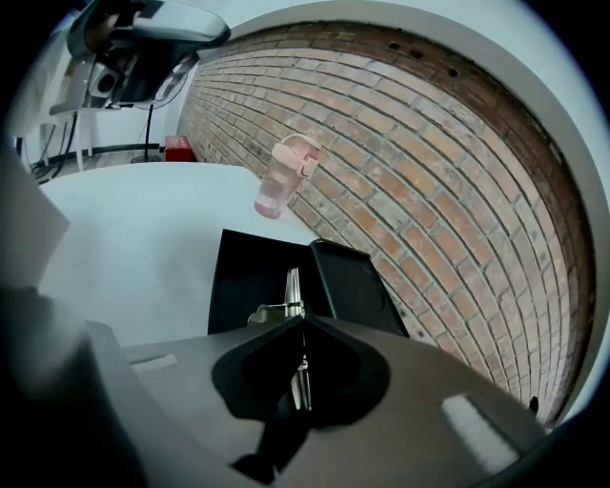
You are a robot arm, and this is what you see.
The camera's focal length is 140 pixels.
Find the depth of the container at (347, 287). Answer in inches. Approx. 7.7in
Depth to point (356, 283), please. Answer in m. Approx. 0.210m
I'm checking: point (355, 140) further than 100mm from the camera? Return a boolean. True
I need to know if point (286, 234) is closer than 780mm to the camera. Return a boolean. True
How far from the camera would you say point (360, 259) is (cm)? Approx. 25.6cm
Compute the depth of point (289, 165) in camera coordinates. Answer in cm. Approx. 23.8cm
